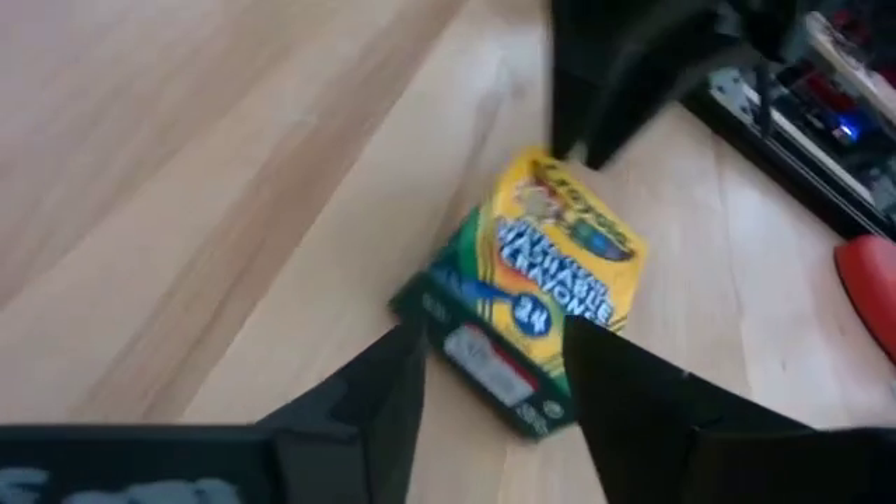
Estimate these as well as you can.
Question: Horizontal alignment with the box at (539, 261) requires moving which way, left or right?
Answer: right

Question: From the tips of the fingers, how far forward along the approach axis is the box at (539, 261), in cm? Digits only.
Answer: 5.1

